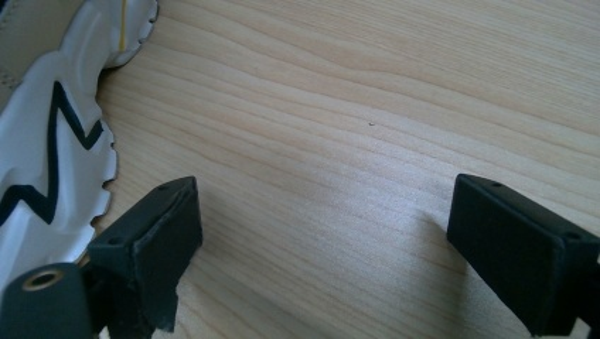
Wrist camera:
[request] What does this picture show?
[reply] A light wood-grain surface with two dark gripper fingers at the bottom and part of a shoe with a thick white sole at the left.
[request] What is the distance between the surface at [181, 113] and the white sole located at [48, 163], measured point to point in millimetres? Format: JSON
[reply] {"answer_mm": 50}
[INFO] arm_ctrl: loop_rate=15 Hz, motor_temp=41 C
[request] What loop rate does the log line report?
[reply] 15 Hz
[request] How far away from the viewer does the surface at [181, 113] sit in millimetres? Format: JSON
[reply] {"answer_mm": 126}
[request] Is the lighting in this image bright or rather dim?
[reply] Rather dim
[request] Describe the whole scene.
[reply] The camera looks down on a pale wood-grain surface, with dark gripper fingers reaching in from the lower left and lower right. Part of a shoe with a chunky white sole and a dark zigzag line on it is visible along the left edge. The space between the fingers is empty.
